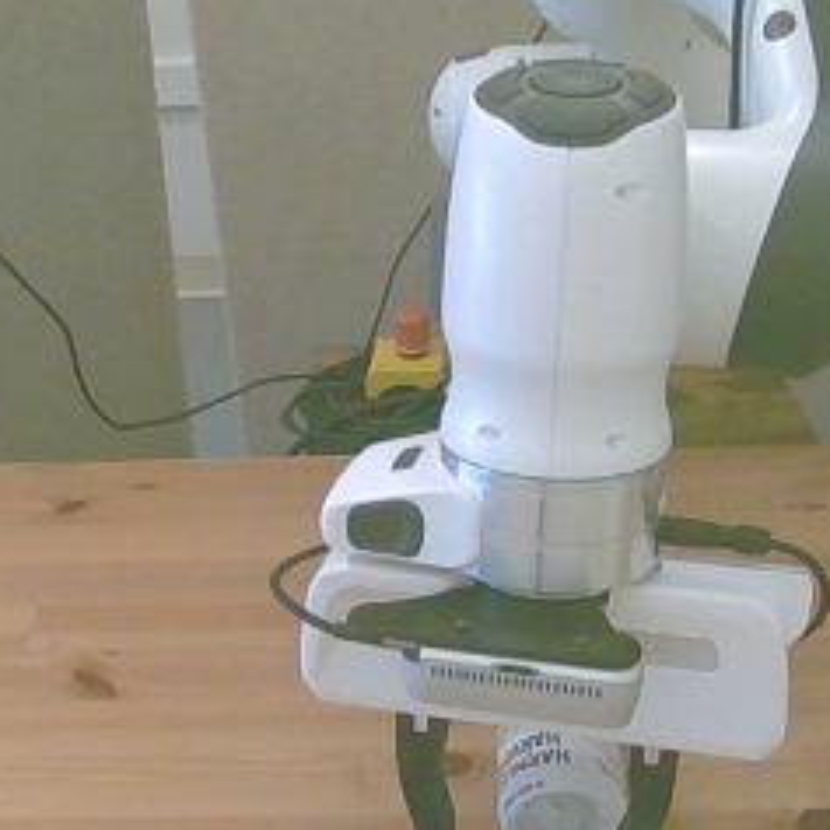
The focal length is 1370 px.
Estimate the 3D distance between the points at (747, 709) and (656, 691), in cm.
3.5
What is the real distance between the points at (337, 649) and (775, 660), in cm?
17.6
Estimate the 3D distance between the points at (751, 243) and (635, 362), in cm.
9.0
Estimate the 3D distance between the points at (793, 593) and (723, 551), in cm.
3.1
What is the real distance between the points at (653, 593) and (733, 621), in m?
0.032
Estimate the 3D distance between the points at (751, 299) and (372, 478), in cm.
16.2
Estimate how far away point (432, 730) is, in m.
0.589
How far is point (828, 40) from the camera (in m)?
0.570
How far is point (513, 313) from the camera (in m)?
0.467
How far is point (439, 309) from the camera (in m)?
0.545
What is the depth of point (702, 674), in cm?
53.5
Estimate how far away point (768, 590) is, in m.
0.521
